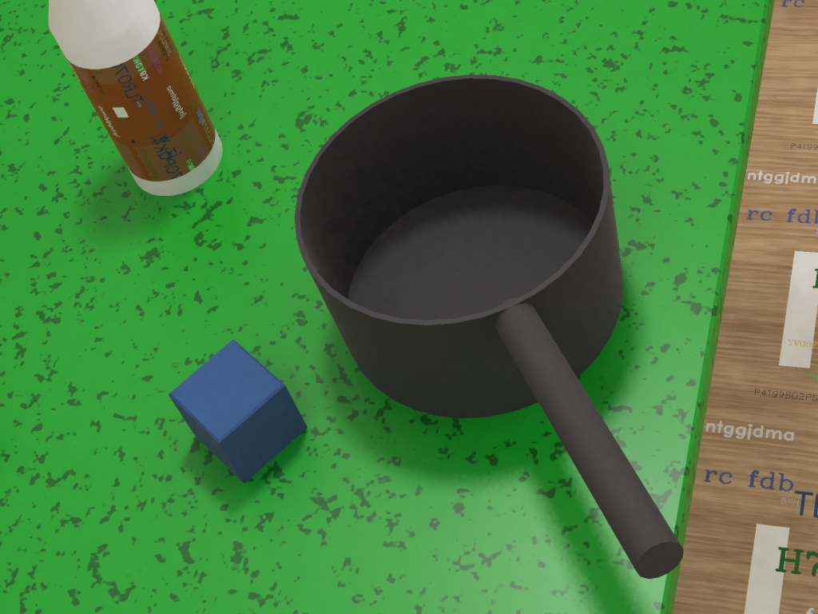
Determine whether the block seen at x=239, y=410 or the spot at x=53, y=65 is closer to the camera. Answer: the block seen at x=239, y=410
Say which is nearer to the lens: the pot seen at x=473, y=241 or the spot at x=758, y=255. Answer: the pot seen at x=473, y=241
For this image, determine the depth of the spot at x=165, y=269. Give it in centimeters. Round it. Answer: ~93 cm
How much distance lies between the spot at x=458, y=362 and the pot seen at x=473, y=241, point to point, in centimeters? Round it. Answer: ~13 cm
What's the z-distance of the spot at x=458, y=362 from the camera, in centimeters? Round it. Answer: ~77 cm
